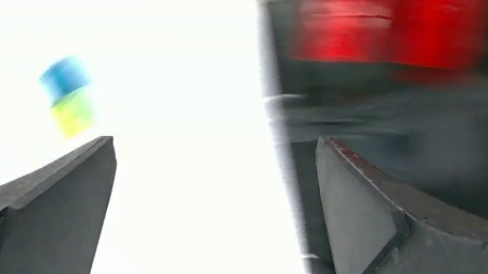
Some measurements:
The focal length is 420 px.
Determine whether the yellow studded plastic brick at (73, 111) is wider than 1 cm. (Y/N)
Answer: Y
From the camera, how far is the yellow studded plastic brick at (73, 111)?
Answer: 34.6 cm
